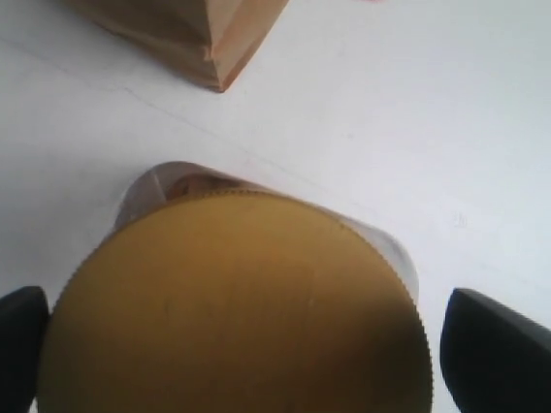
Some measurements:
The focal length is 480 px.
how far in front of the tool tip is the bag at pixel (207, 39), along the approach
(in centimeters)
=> 7.8 centimeters
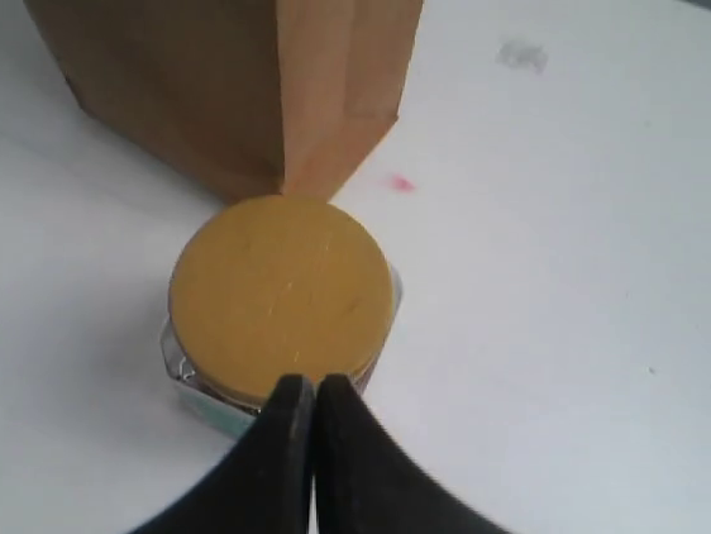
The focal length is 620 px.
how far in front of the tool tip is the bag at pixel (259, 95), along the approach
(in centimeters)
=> 21.8 centimeters
